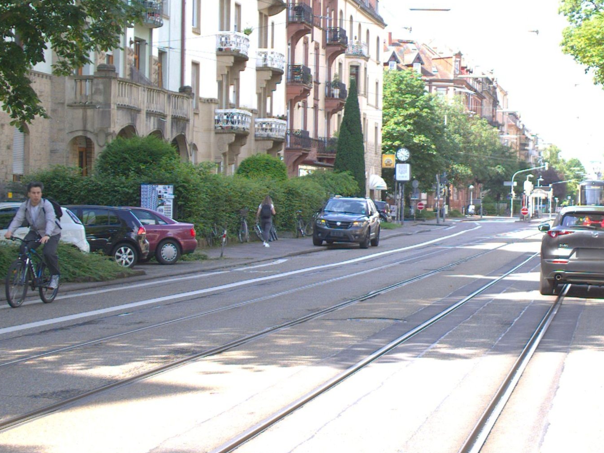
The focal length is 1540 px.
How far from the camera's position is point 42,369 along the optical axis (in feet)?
43.9

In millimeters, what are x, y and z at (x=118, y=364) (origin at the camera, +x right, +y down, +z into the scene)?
(-1668, 1248, 14015)

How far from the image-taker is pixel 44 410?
35.5ft

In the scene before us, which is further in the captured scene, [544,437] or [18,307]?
[18,307]

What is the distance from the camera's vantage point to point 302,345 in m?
16.0

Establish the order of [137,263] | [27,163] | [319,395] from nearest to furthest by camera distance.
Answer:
[319,395] → [137,263] → [27,163]

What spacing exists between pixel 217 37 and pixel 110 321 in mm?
49980

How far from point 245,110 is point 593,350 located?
5319 cm

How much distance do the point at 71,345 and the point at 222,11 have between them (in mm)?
53838

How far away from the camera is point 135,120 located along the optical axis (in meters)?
50.7

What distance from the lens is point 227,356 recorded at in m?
14.7

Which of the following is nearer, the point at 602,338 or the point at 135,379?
the point at 135,379

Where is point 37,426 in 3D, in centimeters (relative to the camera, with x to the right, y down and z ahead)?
(-174, 131, 1011)

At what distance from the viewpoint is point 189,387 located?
39.9 feet

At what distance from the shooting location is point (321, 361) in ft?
47.1

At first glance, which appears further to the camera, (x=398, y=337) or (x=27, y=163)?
(x=27, y=163)

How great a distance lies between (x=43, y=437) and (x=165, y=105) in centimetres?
4474

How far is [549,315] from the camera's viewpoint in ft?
70.2

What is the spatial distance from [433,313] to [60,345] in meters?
6.83

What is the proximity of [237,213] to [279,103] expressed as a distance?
32.9 meters

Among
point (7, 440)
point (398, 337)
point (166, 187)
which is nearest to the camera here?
point (7, 440)

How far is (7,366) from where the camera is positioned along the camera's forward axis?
13.5 m

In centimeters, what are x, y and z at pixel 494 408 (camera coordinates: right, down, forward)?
(142, 133, 1132)
